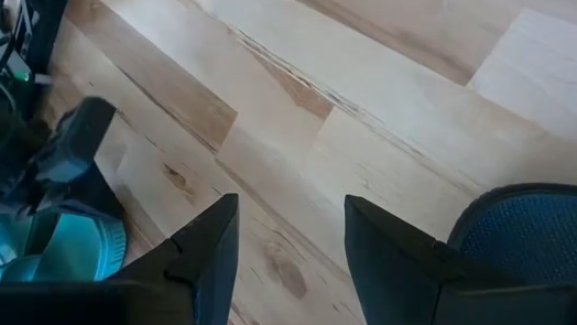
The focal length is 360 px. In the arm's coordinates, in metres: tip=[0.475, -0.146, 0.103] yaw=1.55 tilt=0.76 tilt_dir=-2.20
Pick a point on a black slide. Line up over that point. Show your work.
Black slide: at (543, 237)
Where the gripper would land: (407, 193)
Offset right in the image ≈ 0.059 m
Offset up in the image ≈ -0.013 m
Image right, in the arm's axes = (cos(yaw), sin(yaw)) = (cos(1.55), sin(1.55)) = (0.021, 1.000)
Image up, in the arm's axes = (-sin(yaw), cos(yaw)) = (-1.000, 0.021)
Move = offset right * image right + offset up * image up = 0.059 * (0.021, 1.000) + (-0.013) * (-1.000, 0.021) = (0.014, 0.059) m
New position = tip + move = (0.475, -0.146) + (0.014, 0.059) = (0.489, -0.087) m
Distance to move = sqrt(0.014^2 + 0.059^2) = 0.061 m
Lined up to begin with (within 0.02 m)? 0.061 >= 0.02, so no
